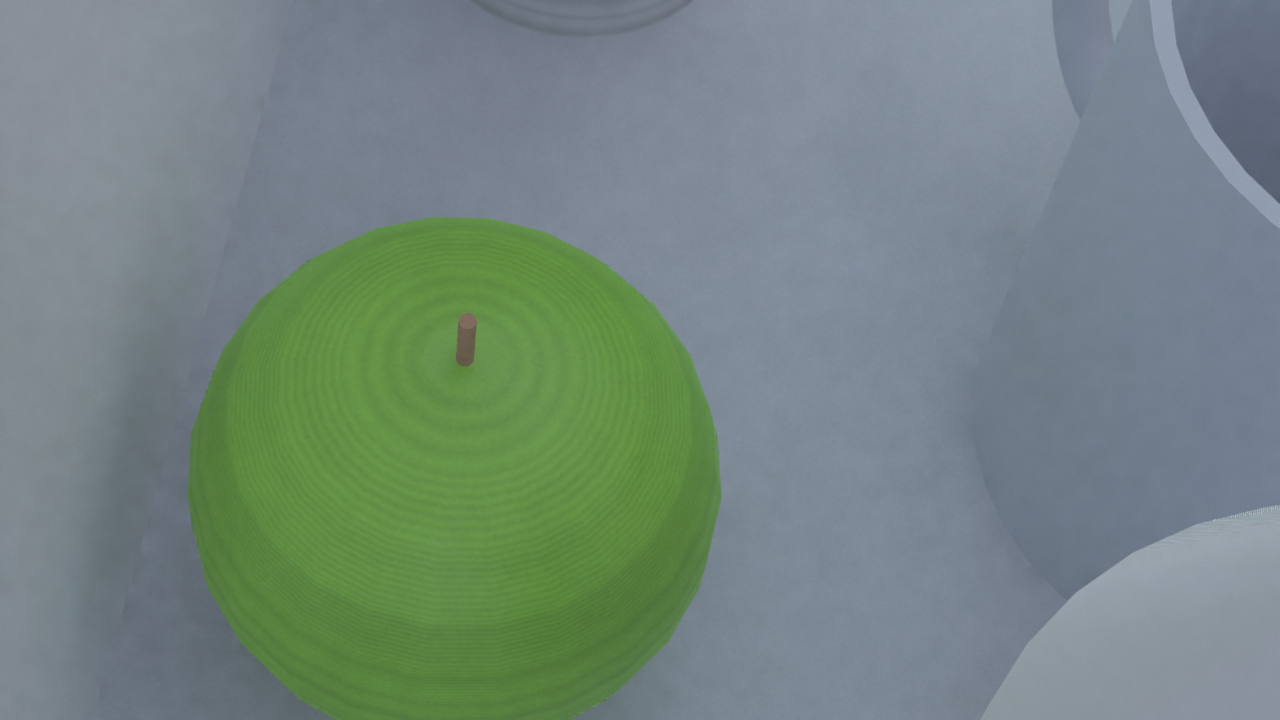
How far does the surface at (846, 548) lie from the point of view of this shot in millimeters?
418 mm

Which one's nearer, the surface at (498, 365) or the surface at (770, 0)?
the surface at (498, 365)

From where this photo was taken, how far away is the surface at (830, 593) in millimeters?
413 mm

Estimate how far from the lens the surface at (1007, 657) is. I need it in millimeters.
410 mm

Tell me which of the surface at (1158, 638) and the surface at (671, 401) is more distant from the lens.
the surface at (671, 401)

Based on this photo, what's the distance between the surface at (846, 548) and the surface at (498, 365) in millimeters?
96 mm

